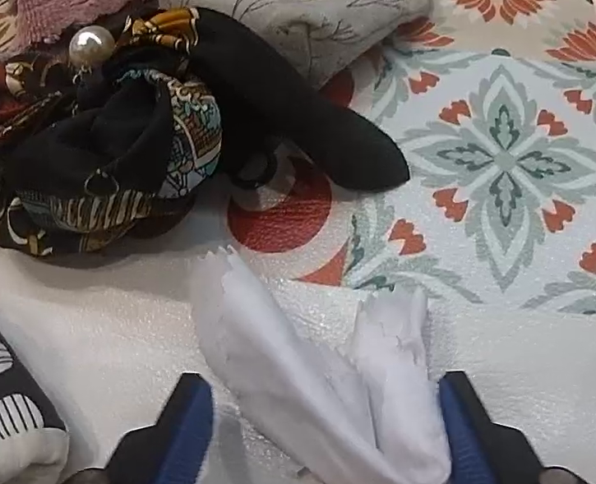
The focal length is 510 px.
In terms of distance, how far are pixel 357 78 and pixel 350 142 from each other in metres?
0.043

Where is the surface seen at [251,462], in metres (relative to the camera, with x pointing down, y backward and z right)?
(0.058, -0.126, -0.013)

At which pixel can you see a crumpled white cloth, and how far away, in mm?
(362, 409), 105 mm

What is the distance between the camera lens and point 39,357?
5.95 inches

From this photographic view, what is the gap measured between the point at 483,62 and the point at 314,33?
66mm

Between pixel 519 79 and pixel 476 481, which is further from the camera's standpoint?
pixel 519 79

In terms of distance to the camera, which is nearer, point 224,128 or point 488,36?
point 224,128

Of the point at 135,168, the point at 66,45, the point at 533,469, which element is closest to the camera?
the point at 533,469

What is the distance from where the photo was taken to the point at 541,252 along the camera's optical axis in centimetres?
13.6

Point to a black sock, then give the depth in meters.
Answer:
(316,109), 0.143 meters

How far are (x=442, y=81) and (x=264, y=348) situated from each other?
0.385 ft

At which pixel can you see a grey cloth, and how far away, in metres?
(299, 4), 0.158 metres

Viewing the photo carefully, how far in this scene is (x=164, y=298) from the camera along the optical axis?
152 mm

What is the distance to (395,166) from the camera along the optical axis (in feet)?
0.497

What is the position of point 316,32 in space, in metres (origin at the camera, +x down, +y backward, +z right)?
(-0.068, -0.154, 0.006)

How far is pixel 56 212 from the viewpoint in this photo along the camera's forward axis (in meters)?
0.133

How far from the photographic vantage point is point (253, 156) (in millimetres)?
169

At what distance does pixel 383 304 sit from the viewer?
0.411ft

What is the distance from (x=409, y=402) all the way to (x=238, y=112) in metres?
0.091

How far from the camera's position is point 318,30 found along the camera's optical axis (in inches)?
6.06
